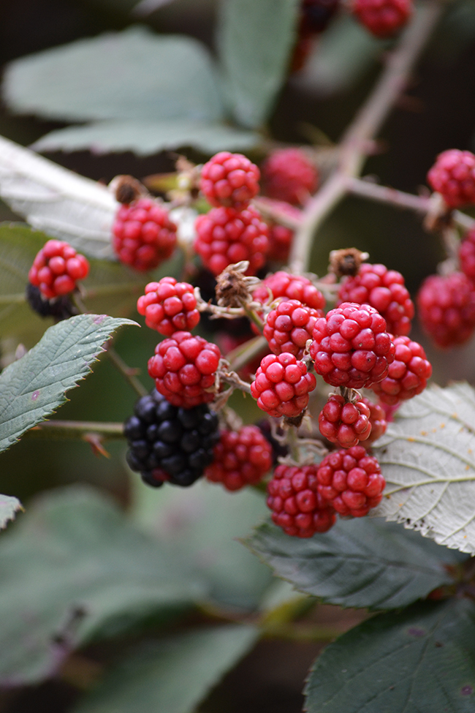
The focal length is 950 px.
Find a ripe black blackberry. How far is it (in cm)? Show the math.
Pixel: (170, 441)
Opposite edges: (123, 428), (212, 452)
Span in pixels = √((212 - 123)² + (452 - 428)²) = 92 px
True span ≈ 1.8 cm
Depth = focal length · true span / span in pixels = 950 · 1.8 / 92 = 18.6 cm
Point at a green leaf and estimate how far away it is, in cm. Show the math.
Pixel: (148, 137)
Opposite edges: (34, 143), (258, 137)
Span in pixels = √((258 - 34)² + (143 - 137)²) = 224 px
True span ≈ 6.1 cm
Depth = focal length · true span / span in pixels = 950 · 6.1 / 224 = 25.9 cm
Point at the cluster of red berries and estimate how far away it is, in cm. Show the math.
Pixel: (57, 269)
Opposite edges: (36, 287), (76, 252)
Span in pixels = √((76 - 36)² + (287 - 252)²) = 53 px
True span ≈ 1.1 cm
Depth = focal length · true span / span in pixels = 950 · 1.1 / 53 = 19.7 cm
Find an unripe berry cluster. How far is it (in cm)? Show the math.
Pixel: (143, 234)
Opposite edges: (141, 198), (145, 270)
Span in pixels = √((145 - 141)² + (270 - 198)²) = 72 px
True span ≈ 1.6 cm
Depth = focal length · true span / span in pixels = 950 · 1.6 / 72 = 21.1 cm
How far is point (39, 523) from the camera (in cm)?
29.1
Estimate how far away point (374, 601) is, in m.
0.193
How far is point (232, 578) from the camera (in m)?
0.292
